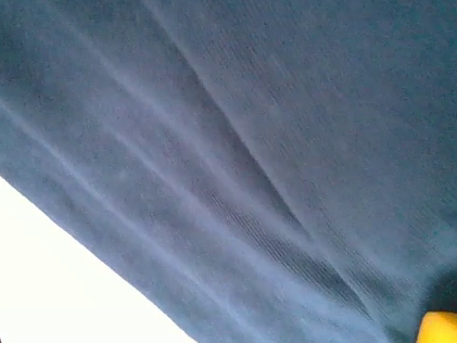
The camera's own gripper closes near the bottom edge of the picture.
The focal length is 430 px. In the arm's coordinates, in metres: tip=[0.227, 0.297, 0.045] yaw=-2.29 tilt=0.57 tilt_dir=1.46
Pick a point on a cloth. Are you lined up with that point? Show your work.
Cloth: pixel (282, 111)
Going straight down, the gripper lands at: (259, 241)
Error right in the picture ~ 0.001 m
Error up in the picture ~ 0.042 m
Picture right, in the arm's axes = (cos(yaw), sin(yaw)) = (cos(-2.29), sin(-2.29)) = (-0.659, -0.752)
Picture up, in the arm's axes = (-sin(yaw), cos(yaw)) = (0.752, -0.659)
Move = error right * picture right + error up * picture up = 0.001 * (-0.659, -0.752) + 0.042 * (0.752, -0.659) = (0.031, -0.028) m
Target = tip + move = (0.227, 0.297) + (0.031, -0.028) = (0.258, 0.269) m
Length of the move = sqrt(0.031**2 + (-0.028)**2) = 0.042 m
Lined up (within 0.02 m)? 0.042 >= 0.02, so no
